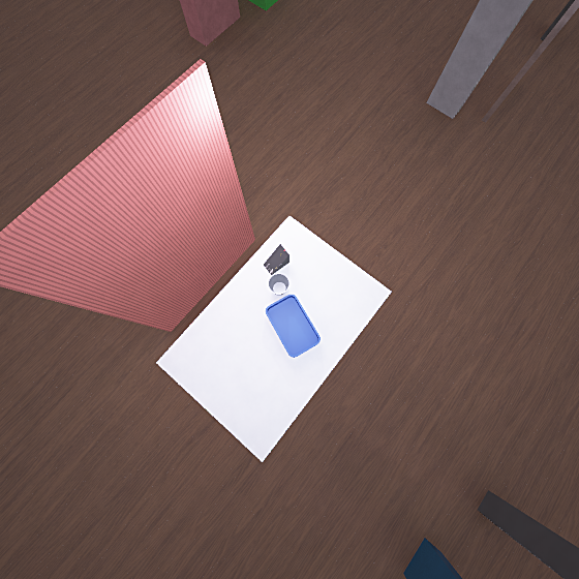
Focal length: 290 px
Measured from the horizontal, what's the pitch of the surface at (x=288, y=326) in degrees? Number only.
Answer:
0
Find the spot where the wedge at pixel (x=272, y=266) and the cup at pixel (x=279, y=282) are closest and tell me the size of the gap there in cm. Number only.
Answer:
4
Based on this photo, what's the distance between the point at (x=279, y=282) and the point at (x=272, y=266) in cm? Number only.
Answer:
8
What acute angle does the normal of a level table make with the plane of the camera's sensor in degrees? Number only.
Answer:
76
